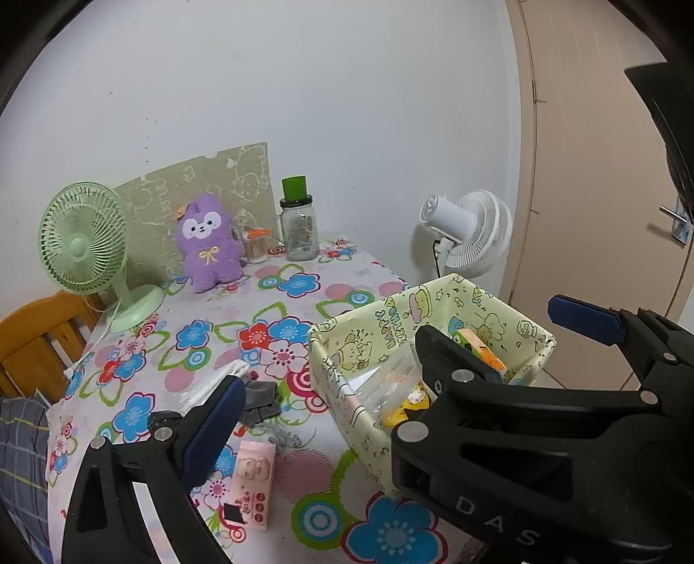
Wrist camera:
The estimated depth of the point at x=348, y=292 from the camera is 469 mm.
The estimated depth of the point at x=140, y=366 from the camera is 329 mm.
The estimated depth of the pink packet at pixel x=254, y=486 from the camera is 190 mm.
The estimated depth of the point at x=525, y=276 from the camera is 1074 mm.
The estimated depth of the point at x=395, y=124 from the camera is 650 mm.
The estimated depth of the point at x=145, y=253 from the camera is 521 mm.
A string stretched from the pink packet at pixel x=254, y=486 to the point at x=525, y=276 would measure 1312 mm.
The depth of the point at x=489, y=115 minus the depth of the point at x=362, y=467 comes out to 533 mm.
